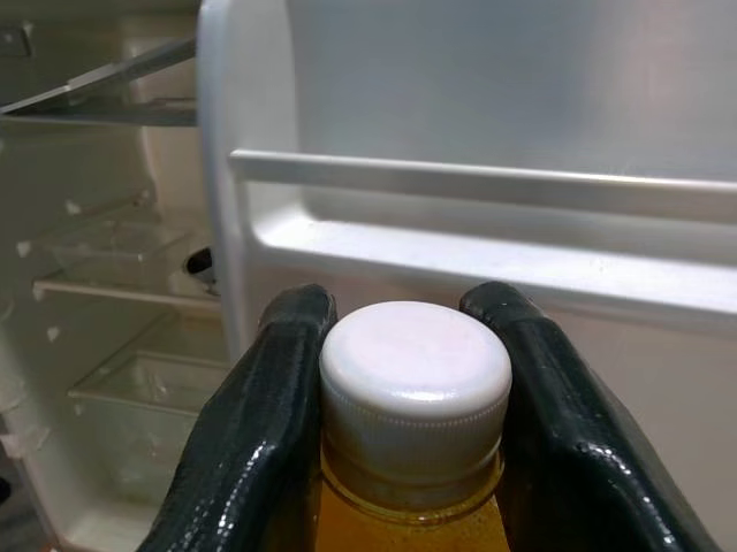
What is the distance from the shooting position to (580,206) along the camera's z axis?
0.17 metres

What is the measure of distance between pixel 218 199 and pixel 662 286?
0.20 m

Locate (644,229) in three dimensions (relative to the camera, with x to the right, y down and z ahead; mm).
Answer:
(105, -16, 177)

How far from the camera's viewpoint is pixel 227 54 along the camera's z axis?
8.66 inches

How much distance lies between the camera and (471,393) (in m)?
0.06

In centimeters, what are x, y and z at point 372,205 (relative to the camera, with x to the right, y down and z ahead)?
(0.2, -3.2, 22.4)

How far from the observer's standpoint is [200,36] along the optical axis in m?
0.21

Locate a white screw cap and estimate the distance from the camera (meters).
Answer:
(413, 374), 0.065 meters

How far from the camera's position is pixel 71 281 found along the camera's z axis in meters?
0.63

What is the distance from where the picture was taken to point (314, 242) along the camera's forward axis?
0.772 ft

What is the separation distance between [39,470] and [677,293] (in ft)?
2.67

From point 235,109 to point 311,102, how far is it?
4.2 centimetres

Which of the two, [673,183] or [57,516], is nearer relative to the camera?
[673,183]

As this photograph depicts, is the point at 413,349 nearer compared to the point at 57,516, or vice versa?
the point at 413,349

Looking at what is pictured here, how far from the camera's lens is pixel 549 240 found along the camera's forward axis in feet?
0.63

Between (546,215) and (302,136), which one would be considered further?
(302,136)

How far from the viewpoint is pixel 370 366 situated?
6.6cm

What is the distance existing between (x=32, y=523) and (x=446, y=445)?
0.91 m
